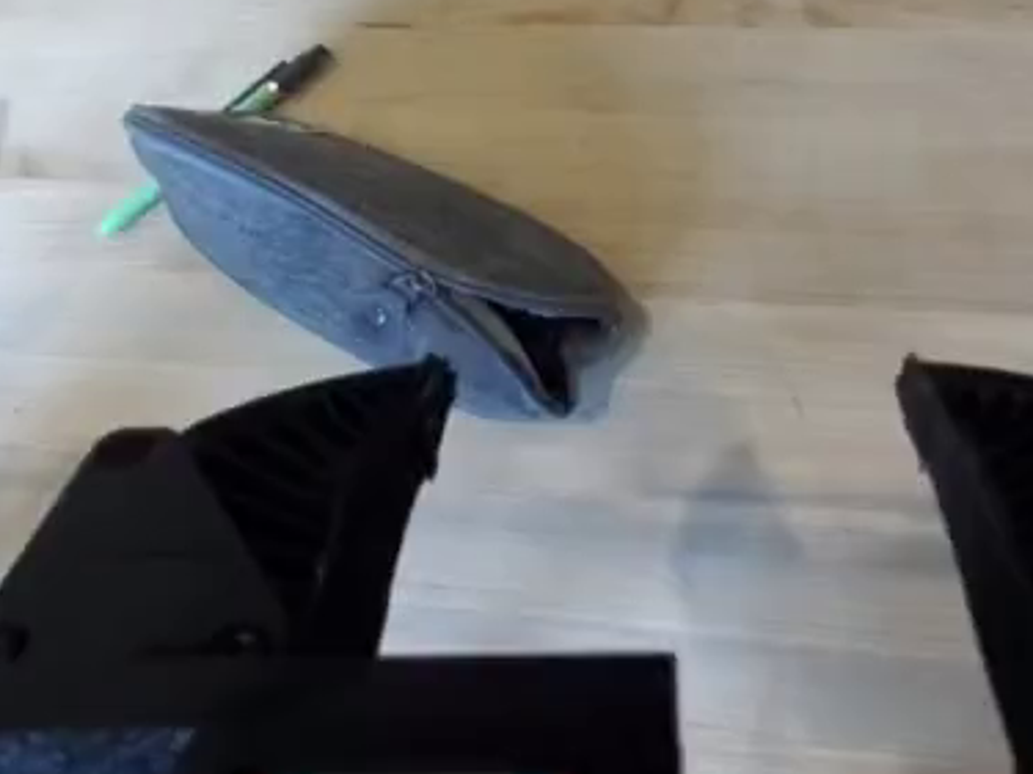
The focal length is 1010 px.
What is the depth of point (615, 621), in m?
0.434
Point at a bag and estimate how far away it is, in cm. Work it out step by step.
Pixel: (364, 257)
Endpoints: (134, 143), (619, 367)
Size in the image = √((619 - 134)² + (367 - 143)²) = 534 px
Physical size ≈ 22.6 cm
Distance from the camera = focal length × physical size / size in the image = 1010 × 22.6 / 534 = 42.7 cm
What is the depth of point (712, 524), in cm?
43.6
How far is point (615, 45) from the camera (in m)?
0.497
